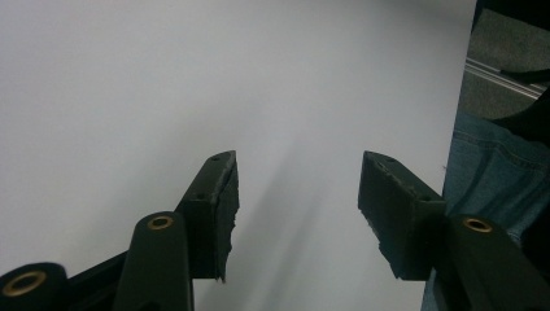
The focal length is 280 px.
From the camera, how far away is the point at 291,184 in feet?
0.637

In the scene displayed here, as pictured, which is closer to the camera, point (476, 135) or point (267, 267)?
point (267, 267)

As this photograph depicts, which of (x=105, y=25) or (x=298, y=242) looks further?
(x=105, y=25)

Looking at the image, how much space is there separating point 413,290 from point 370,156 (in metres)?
0.120

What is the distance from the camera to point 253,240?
0.572 ft

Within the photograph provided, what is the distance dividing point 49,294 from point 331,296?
146 millimetres

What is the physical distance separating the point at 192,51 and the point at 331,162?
15.2 cm

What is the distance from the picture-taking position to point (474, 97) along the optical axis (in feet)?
3.935

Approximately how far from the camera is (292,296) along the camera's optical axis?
6.36 inches

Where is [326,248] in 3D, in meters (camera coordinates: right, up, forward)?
(0.032, -0.058, 0.176)

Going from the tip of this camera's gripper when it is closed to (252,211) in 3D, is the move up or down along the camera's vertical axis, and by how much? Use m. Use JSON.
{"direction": "down", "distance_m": 0.029}

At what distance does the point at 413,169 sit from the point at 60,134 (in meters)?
0.255

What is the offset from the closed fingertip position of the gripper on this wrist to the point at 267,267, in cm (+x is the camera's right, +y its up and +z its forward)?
(-1.4, -5.9, 5.4)

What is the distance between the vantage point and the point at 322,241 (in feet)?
0.583

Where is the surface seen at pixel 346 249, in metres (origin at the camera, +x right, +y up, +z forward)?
(0.045, -0.059, 0.177)

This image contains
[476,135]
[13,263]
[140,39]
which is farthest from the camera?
[476,135]

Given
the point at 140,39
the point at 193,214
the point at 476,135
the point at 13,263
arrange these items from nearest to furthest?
1. the point at 193,214
2. the point at 13,263
3. the point at 140,39
4. the point at 476,135

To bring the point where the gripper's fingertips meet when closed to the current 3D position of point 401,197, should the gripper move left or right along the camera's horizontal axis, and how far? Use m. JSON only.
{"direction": "right", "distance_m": 0.025}

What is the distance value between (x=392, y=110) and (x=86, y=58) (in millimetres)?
255

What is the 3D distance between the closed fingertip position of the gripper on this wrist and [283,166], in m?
0.087

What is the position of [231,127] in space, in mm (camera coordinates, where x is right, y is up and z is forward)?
(-33, 21, 211)

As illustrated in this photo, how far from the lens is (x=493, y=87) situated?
1.238m

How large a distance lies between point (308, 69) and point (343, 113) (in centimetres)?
5.2

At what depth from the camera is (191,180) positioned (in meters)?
0.188

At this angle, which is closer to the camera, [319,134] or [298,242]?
[298,242]

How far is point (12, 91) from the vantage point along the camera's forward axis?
0.678 feet

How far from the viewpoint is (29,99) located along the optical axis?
0.205 meters
